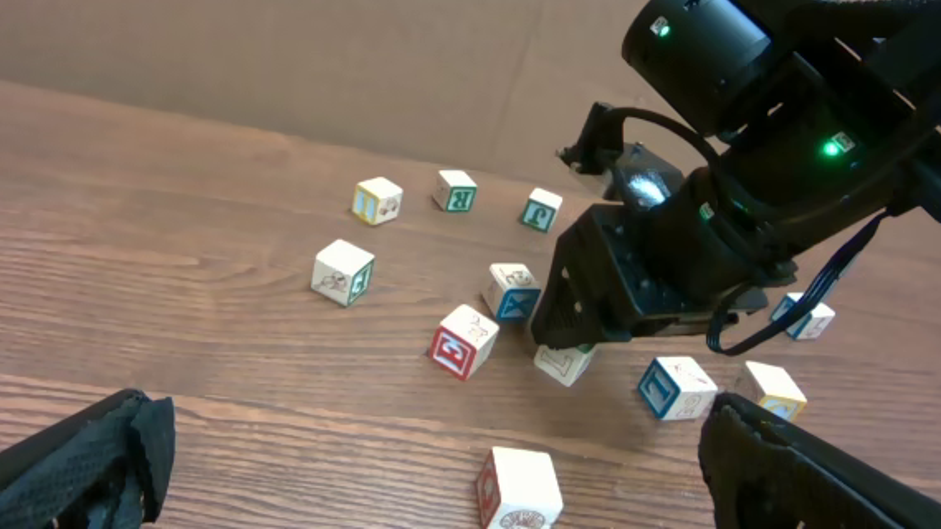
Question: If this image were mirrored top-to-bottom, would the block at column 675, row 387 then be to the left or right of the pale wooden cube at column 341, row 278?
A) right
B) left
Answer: A

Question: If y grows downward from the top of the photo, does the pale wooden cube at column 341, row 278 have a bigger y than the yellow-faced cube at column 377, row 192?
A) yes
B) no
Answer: A

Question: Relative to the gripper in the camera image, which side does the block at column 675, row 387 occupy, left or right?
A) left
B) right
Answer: B

